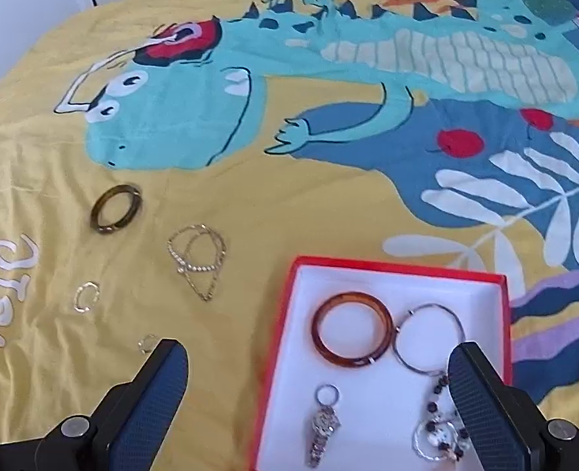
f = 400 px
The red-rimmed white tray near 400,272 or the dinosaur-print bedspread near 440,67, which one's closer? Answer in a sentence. I'd say the red-rimmed white tray.
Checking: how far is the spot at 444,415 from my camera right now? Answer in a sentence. The depth is 309 mm.
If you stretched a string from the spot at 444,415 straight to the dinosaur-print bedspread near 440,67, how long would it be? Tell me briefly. Straight line: 511 mm.
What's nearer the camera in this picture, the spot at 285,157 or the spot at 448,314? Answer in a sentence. The closer one is the spot at 448,314.
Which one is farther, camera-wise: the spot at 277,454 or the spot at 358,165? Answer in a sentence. That would be the spot at 358,165.
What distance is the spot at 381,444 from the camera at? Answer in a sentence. I'd estimate 307 mm.
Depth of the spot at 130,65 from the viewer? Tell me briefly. 733 mm or so.
